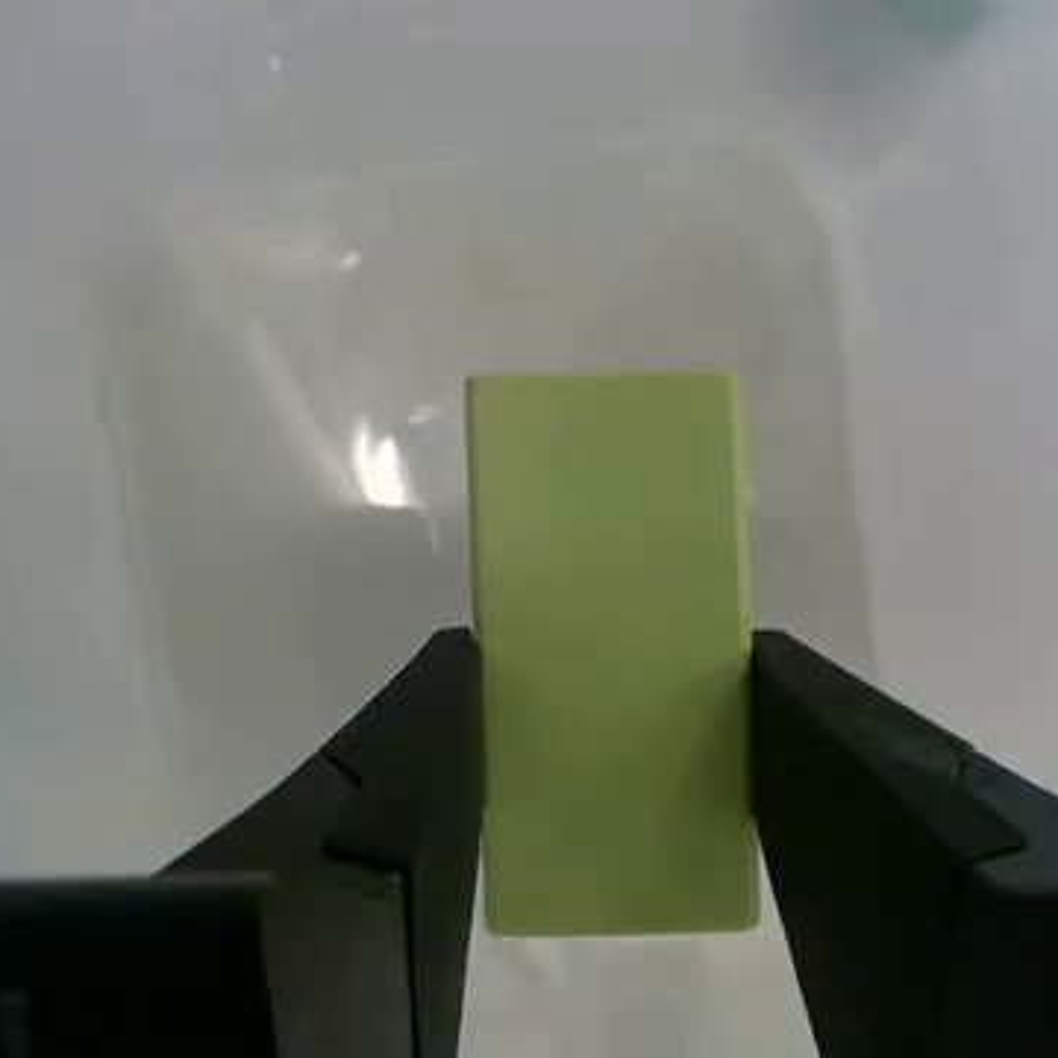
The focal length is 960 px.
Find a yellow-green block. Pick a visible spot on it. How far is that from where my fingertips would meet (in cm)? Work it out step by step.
Where the fingertips would meet: at (637, 688), depth ≈ 10.9 cm
Yellow-green block: at (612, 598), depth ≈ 10.7 cm
Forward = object depth − fingertip depth = 10.7 − 10.9 = -0.2 cm
Right of the fingertips ≈ -0.3 cm
Down from the fingertips ≈ -1.0 cm
Total distance = √(forward² + right² + down²) = √((-0.2)² + (-0.3)² + (-1.0)²) = 1.1 cm
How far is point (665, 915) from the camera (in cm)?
10.4
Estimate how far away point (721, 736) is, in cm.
10.5
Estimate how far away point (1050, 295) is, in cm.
15.4
